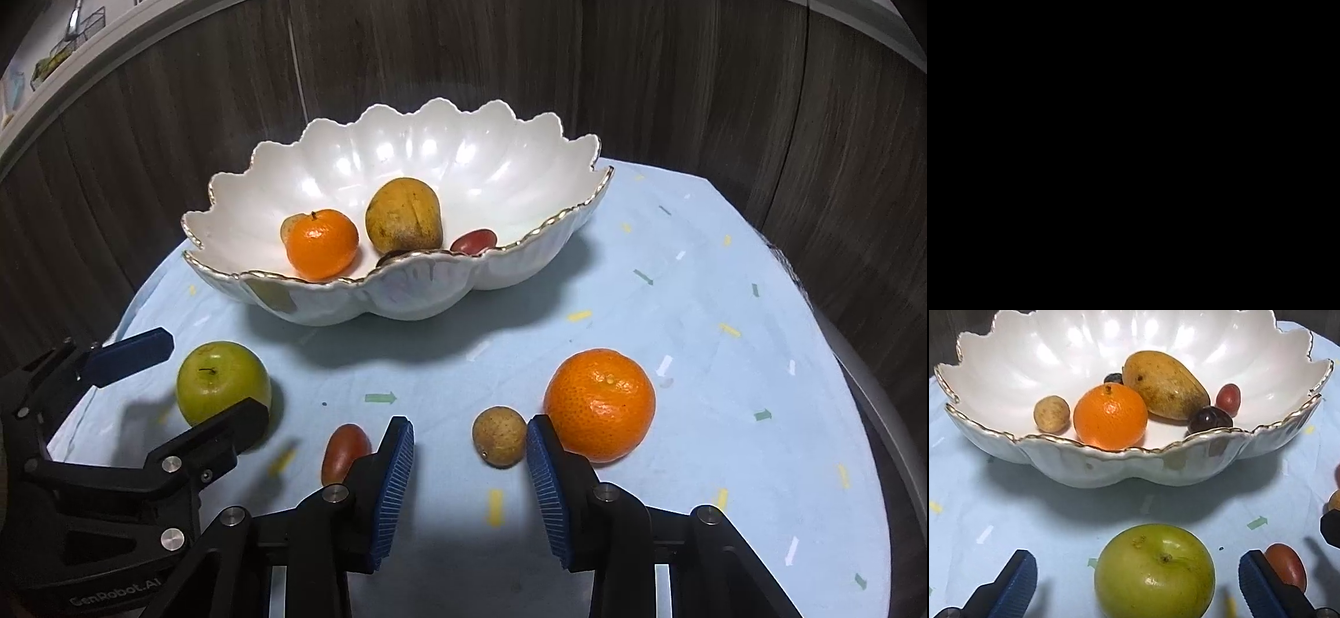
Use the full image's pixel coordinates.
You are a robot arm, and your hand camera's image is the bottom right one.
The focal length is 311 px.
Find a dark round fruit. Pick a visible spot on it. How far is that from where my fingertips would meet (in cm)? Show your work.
Where the fingertips would meet: pixel (1137, 551), depth ~ 13.1 cm
Dark round fruit: pixel (1205, 421), depth ~ 18.3 cm
Forward = object depth - fingertip depth = 18.3 - 13.1 = 5.2 cm
Right of the fingertips ~ 4.1 cm
Down from the fingertips ~ -6.5 cm
Total distance = sqrt(forward**2 + right**2 + down**2) = sqrt(5.2**2 + 4.1**2 + (-6.5)**2) = 9.3 cm
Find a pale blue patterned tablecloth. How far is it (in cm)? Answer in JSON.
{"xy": [949, 513], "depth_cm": 16.8}
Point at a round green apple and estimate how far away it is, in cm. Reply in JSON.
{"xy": [1155, 581], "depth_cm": 10.1}
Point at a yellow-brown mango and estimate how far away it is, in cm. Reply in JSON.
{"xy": [1165, 383], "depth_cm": 20.0}
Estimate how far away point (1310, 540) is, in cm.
15.3
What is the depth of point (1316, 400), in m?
0.127
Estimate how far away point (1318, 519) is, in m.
0.162
